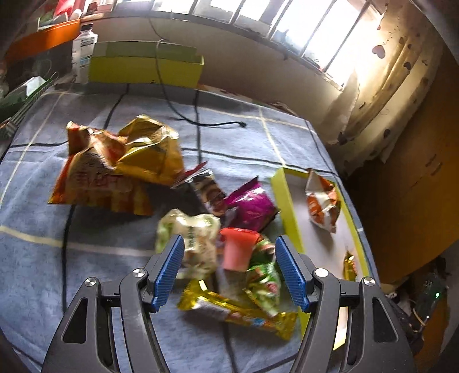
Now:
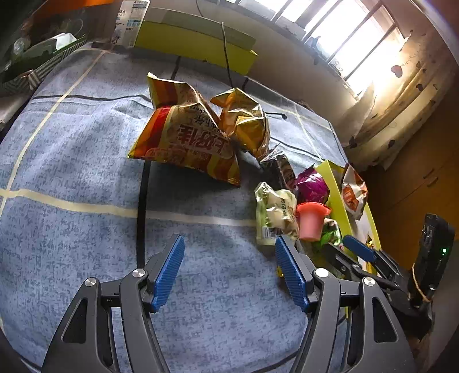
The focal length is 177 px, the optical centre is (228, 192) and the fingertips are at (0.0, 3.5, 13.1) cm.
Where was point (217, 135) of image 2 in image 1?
[108, 174]
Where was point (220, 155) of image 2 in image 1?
[119, 190]
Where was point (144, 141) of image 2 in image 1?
[57, 188]
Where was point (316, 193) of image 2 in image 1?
[252, 213]
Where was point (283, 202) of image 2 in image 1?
[191, 231]
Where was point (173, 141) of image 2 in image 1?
[74, 186]
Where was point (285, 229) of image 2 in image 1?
[190, 261]
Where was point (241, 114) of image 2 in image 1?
[134, 145]
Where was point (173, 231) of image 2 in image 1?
[84, 258]
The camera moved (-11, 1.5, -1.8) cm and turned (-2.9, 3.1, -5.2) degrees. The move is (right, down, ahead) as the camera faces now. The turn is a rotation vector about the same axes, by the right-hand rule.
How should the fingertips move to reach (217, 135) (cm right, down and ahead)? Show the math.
In image 1: (108, 174)
Lens distortion: too large to triangulate
Depth by eye ≈ 15.2 cm
Right of the camera ≈ -1.0 cm
Down from the camera ≈ -5.1 cm
Offset = (right, down, depth) - fingertips = (-1.0, -5.1, 15.2) - (0.0, 3.5, 13.1) = (-1.0, -8.6, 2.1) cm
Between the fingers? no
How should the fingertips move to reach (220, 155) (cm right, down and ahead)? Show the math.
In image 1: (119, 190)
Lens distortion: too large to triangulate
Depth by eye ≈ 16.7 cm
Right of the camera = (x - centre x) × depth / focal length = (220 - 228) × 16.7 / 177 = -0.8 cm
Down from the camera = (y - centre y) × depth / focal length = (155 - 192) × 16.7 / 177 = -3.5 cm
Offset = (right, down, depth) - fingertips = (-0.8, -3.5, 16.7) - (0.0, 3.5, 13.1) = (-0.8, -7.0, 3.6) cm
Between the fingers? no
